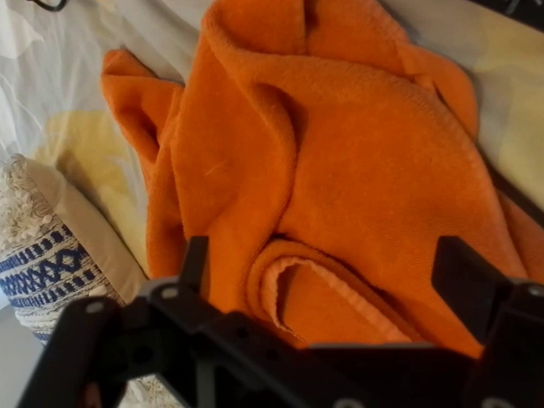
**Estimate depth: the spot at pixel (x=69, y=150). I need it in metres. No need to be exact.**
0.59 metres.

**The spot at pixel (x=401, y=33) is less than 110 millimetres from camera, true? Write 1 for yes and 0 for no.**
0

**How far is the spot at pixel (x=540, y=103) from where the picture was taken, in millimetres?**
214 millimetres.

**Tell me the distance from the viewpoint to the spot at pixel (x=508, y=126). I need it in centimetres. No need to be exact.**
22 centimetres.

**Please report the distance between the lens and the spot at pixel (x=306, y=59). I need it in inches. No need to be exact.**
9 inches.

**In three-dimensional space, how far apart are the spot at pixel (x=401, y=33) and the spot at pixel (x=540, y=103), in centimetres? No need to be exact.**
8 centimetres.

